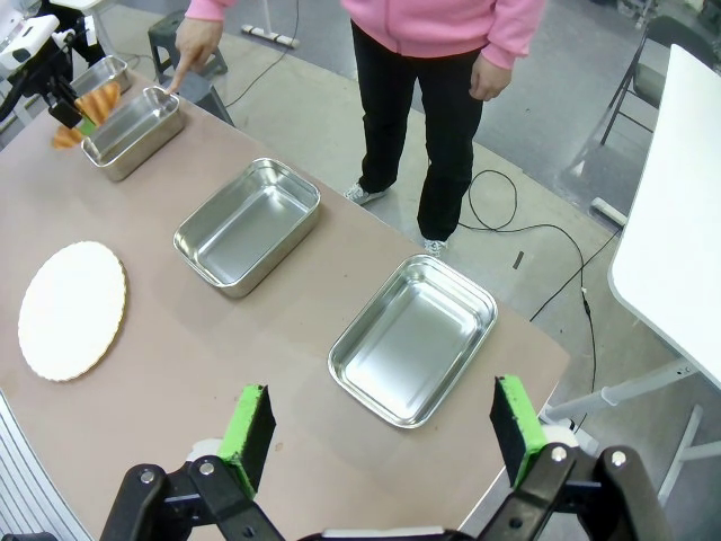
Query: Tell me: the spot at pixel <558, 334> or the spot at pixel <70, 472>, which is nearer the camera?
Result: spot at pixel <70, 472>
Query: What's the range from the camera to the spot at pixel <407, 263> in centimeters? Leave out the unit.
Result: 48
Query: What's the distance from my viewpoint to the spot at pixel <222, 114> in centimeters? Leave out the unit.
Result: 152
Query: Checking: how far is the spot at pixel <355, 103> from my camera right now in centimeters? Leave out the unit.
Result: 202
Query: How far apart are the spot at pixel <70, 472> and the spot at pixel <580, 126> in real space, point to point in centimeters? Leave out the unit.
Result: 250
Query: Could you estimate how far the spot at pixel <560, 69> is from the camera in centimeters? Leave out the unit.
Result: 220
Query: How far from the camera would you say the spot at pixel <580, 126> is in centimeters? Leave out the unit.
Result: 194
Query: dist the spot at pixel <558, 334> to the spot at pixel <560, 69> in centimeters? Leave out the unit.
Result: 185
